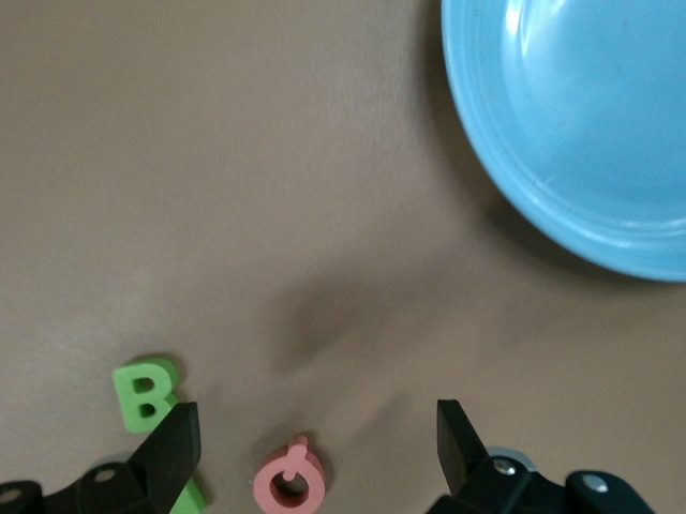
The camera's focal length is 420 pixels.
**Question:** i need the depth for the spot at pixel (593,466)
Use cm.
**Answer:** 19.6 centimeters

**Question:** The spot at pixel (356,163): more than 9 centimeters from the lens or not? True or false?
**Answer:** True

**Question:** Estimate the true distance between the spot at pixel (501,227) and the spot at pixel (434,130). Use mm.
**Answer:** 51 millimeters

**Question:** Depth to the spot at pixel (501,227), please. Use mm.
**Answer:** 181 millimeters

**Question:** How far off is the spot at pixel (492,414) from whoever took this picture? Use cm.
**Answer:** 19.3 centimeters

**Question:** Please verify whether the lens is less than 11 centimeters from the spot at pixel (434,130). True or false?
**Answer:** False

